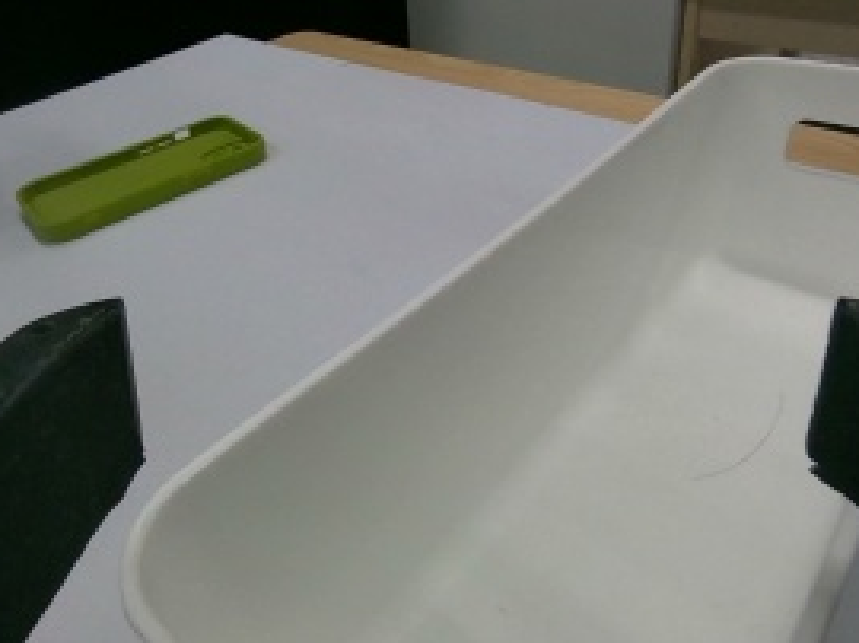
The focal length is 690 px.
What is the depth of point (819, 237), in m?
0.277
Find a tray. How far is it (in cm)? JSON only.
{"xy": [526, 488], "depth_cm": 22.5}
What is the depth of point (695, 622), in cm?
18.5
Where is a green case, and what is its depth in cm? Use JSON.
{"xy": [74, 202], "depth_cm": 43.8}
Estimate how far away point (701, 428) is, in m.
0.239
